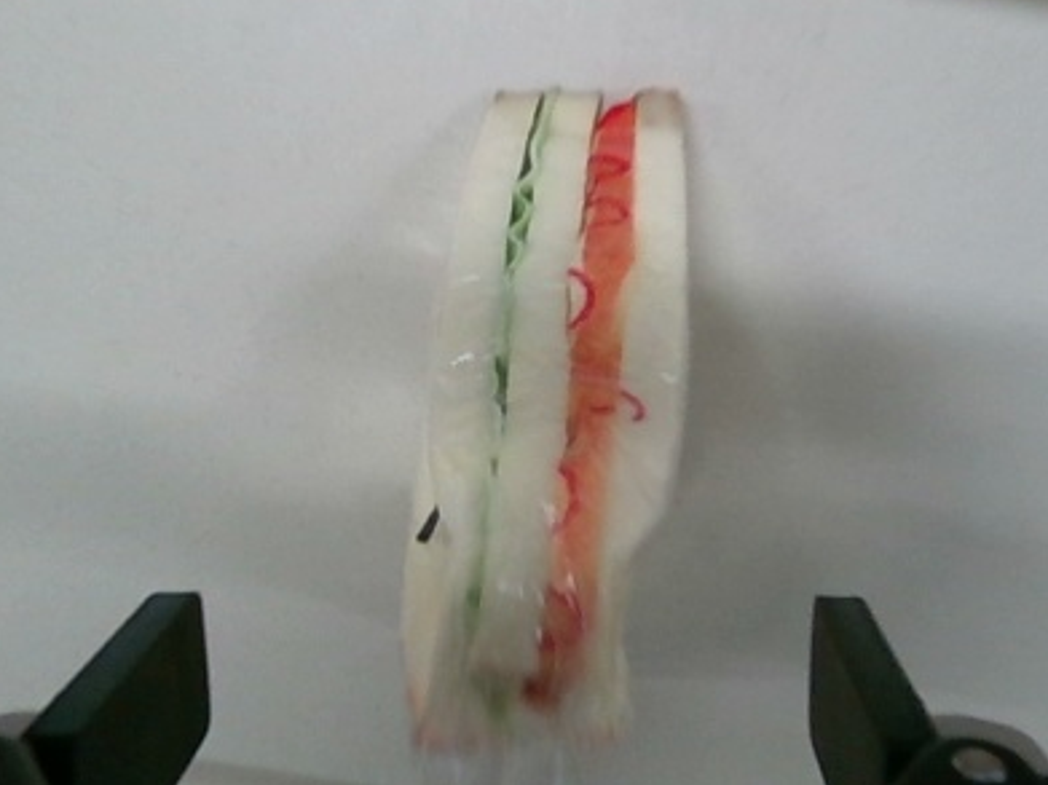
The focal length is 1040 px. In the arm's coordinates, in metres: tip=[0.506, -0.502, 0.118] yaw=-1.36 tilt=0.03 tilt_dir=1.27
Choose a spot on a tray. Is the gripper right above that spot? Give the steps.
Tray: at (105, 159)
Where the gripper would land: (539, 496)
Error right in the picture ~ -0.115 m
Error up in the picture ~ 0.068 m
Picture right, in the arm's axes = (cos(yaw), sin(yaw)) = (cos(-1.36), sin(-1.36)) = (0.209, -0.978)
Picture up, in the arm's axes = (-sin(yaw), cos(yaw)) = (0.978, 0.209)
Move = error right * picture right + error up * picture up = -0.115 * (0.209, -0.978) + 0.068 * (0.978, 0.209) = (0.042, 0.127) m
Target = tip + move = (0.506, -0.502) + (0.042, 0.127) = (0.548, -0.375) m
Distance to move = sqrt(0.042**2 + 0.127**2) = 0.134 m
Lined up (within 0.02 m)? 0.134 >= 0.02, so no
